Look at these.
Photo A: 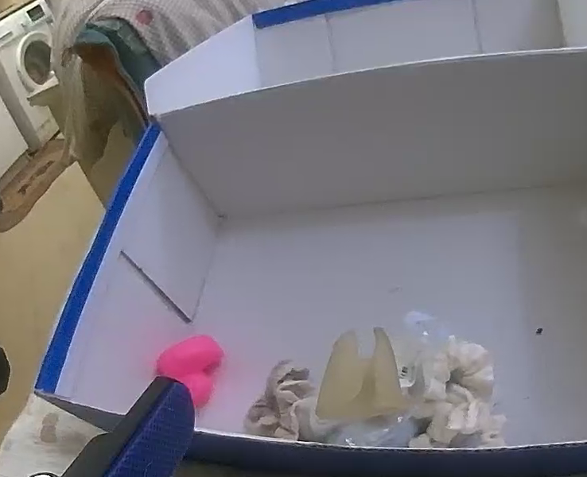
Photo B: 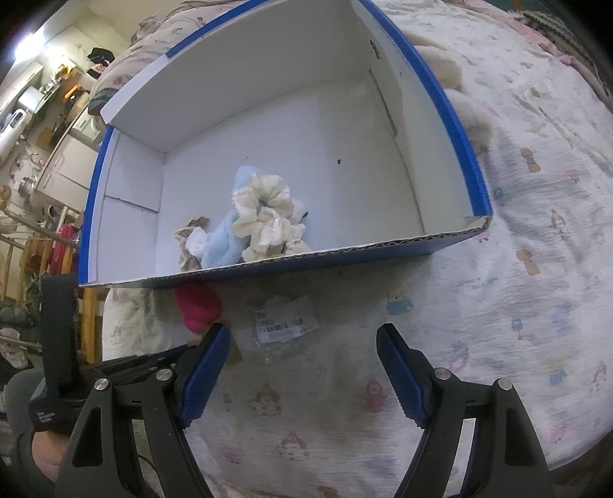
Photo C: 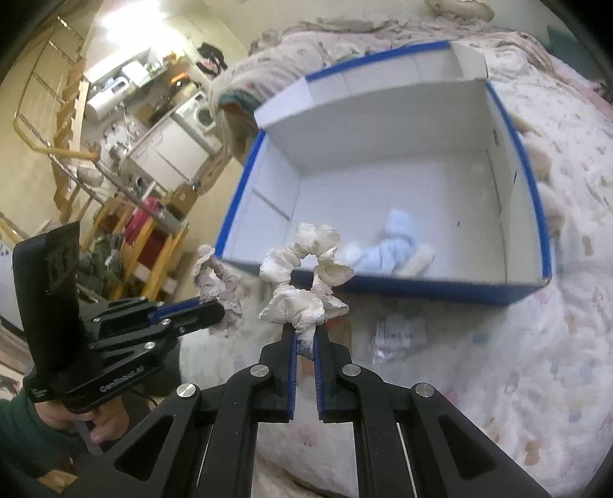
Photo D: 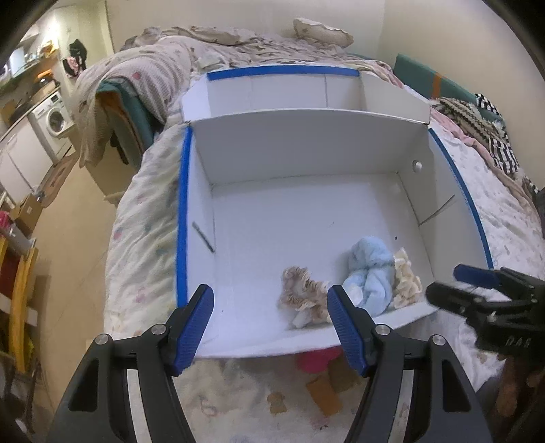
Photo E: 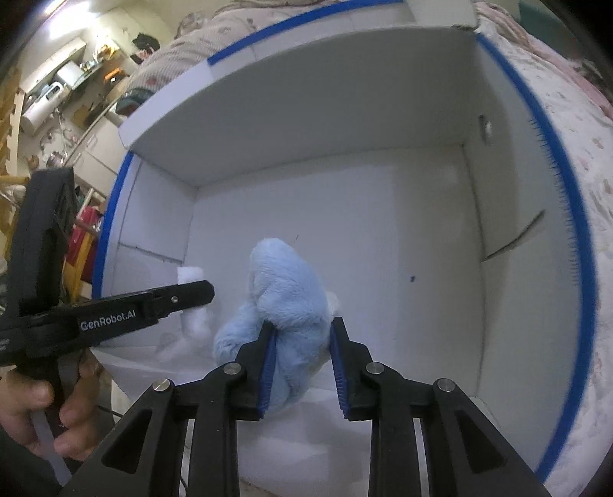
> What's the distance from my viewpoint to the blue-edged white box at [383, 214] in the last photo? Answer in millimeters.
184 mm
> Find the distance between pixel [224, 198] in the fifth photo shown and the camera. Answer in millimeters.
267 mm
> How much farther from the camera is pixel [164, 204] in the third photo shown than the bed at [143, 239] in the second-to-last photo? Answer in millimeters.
1617 mm
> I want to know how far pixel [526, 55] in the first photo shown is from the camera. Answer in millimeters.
261 mm
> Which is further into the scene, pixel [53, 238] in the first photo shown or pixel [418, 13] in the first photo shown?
pixel [53, 238] in the first photo shown
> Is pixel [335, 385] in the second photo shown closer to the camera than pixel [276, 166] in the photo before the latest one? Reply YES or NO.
YES
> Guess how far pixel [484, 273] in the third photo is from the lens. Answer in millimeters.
207 mm
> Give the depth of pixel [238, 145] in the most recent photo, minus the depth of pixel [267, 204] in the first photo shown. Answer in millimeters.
-219 mm
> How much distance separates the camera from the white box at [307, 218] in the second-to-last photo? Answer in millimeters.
290 mm
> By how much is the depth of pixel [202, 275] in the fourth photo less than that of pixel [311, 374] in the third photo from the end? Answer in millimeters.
58 mm
